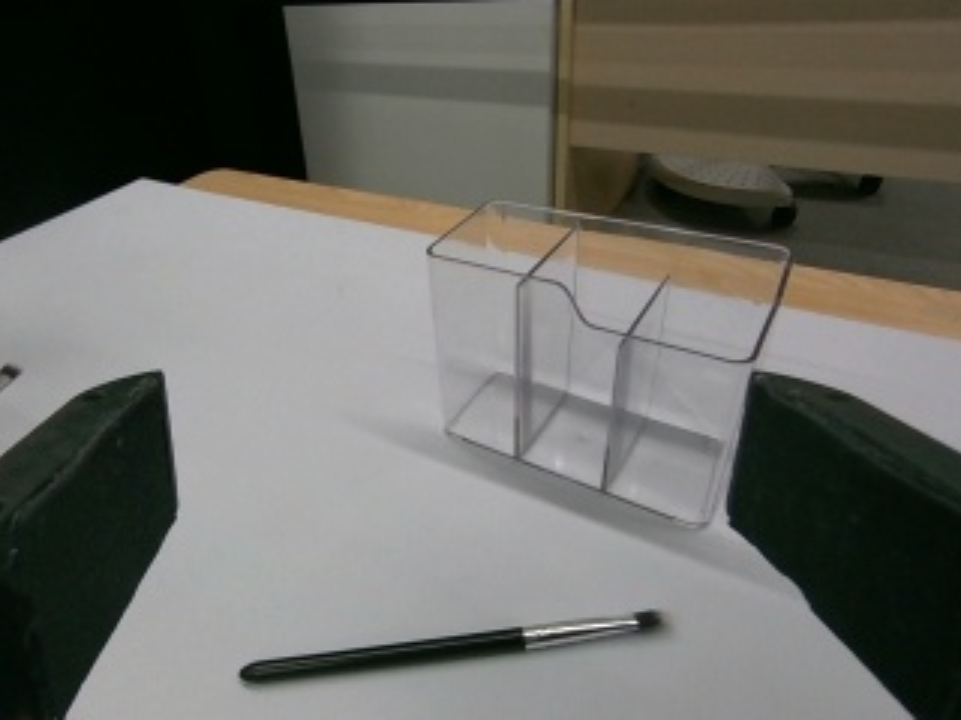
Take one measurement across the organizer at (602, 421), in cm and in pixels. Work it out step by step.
Real span ≈ 11.4 cm
Edges: (546, 470), (621, 220)
Span in pixels = √((621 - 546)² + (470 - 220)²) = 261 px
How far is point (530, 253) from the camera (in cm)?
30.2
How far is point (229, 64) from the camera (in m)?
1.533
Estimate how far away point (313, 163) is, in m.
1.917
